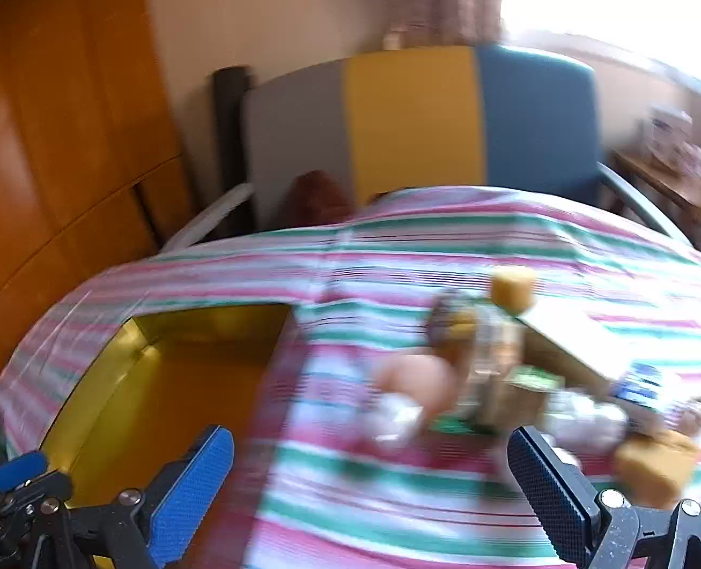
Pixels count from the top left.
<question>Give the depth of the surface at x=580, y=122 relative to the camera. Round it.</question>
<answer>68 centimeters.</answer>
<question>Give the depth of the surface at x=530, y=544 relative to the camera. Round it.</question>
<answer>14 centimeters.</answer>
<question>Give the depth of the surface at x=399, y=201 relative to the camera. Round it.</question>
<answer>54 centimeters.</answer>
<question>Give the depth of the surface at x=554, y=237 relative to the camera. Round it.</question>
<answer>38 centimeters.</answer>
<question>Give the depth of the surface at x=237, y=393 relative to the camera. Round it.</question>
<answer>30 centimeters.</answer>
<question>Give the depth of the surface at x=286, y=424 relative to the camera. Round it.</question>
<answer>25 centimeters.</answer>
